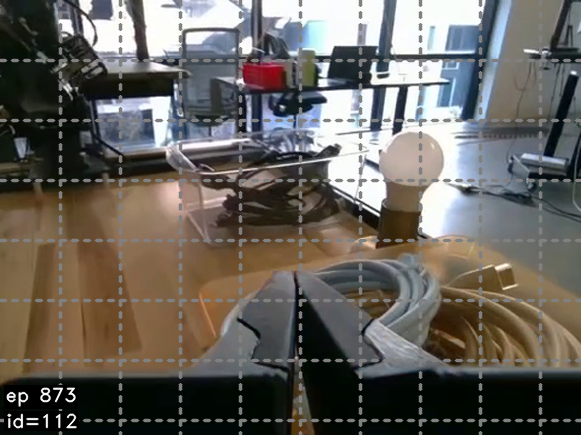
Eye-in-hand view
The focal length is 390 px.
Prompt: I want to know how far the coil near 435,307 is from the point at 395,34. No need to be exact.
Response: roughly 4.5 meters

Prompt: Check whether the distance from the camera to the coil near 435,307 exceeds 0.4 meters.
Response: nope

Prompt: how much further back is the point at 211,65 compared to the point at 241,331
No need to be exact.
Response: roughly 3.0 meters

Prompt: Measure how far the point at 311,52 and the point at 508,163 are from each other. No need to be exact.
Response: roughly 2.3 meters

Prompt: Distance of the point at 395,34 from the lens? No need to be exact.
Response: roughly 4.2 meters

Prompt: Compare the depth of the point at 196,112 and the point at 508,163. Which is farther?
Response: the point at 508,163

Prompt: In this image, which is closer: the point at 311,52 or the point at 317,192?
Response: the point at 317,192

